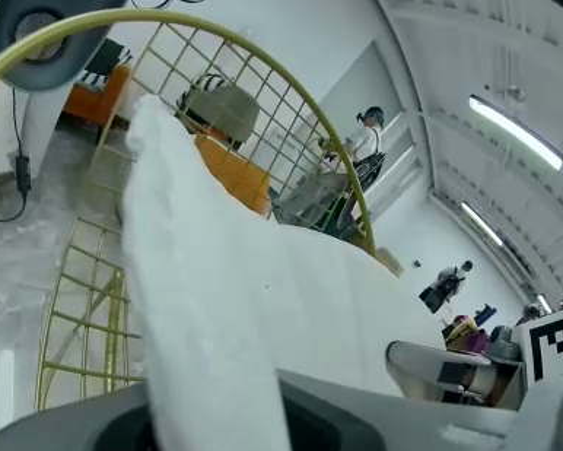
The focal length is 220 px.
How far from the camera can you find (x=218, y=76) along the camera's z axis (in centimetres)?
117.5

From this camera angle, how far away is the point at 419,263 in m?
5.044

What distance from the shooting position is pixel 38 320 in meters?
0.315

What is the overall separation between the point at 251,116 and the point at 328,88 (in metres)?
1.627

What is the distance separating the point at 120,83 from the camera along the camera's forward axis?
3.242 feet

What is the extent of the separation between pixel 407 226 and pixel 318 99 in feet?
13.635

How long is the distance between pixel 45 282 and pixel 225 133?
1.200 meters

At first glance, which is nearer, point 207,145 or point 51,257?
point 51,257

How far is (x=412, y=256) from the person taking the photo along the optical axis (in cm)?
519.1

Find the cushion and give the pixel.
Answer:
(194, 332)

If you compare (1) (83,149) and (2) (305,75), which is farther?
(2) (305,75)

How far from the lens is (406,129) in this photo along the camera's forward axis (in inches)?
137.22

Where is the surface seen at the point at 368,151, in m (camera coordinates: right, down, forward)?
(0.834, -0.713, 2.126)

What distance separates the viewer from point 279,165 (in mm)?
2302

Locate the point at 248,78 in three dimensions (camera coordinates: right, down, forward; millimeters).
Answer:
(-242, -1385, 1918)

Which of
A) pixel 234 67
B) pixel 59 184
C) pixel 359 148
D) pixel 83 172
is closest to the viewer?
pixel 59 184

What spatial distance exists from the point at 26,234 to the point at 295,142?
226.7 centimetres

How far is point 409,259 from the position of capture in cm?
521.0
